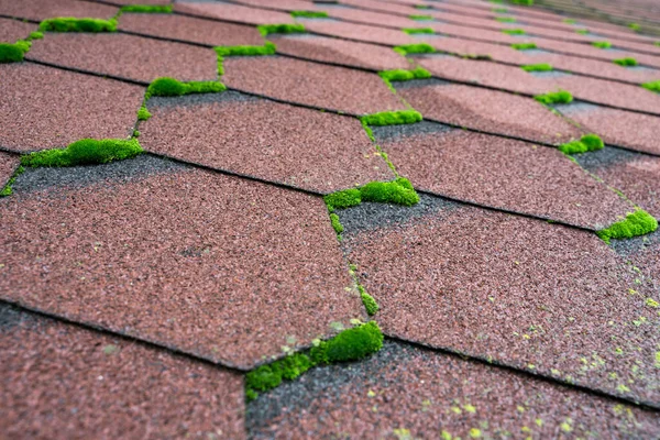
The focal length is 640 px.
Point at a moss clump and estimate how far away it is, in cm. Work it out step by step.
Position in the image: (316, 356)
Opposite edges: (245, 386), (381, 332)
Span in pixels = √((381 − 245)² + (386 − 332)²) = 146 px
Real span ≈ 11.8 cm
Distance = focal length × real span ÷ span in pixels = 640 × 11.8 ÷ 146 = 51.7 cm
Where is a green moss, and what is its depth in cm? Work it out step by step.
Position in the image: (85, 153)
Opposite edges: (21, 161), (141, 146)
Span in pixels = √((141 − 21)² + (161 − 146)²) = 121 px
Real span ≈ 12.7 cm
Distance = focal length × real span ÷ span in pixels = 640 × 12.7 ÷ 121 = 67.2 cm
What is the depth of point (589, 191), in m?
0.74
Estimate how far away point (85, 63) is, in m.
0.85
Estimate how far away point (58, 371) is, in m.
0.47
